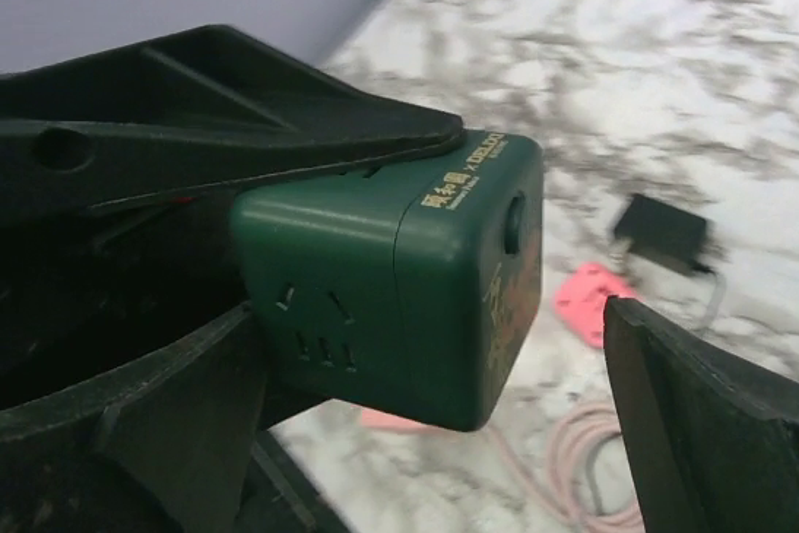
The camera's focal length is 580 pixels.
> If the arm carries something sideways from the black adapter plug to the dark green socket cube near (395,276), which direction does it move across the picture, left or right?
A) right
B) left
B
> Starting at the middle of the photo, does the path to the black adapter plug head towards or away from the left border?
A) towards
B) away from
B
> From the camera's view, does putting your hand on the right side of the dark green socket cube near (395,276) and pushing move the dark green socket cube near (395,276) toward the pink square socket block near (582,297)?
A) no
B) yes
A
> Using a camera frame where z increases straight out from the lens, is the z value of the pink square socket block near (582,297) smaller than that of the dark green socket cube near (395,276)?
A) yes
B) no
B
